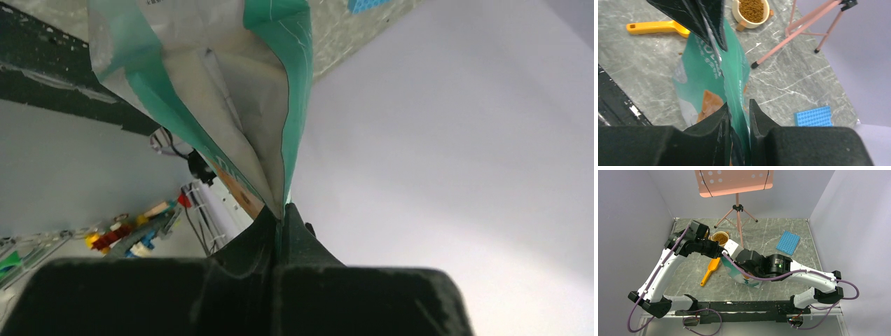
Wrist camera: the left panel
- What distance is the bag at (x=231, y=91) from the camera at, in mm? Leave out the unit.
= 142
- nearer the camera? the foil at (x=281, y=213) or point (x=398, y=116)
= foil at (x=281, y=213)
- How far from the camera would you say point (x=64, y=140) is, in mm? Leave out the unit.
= 478
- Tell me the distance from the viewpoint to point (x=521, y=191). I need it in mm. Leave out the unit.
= 679
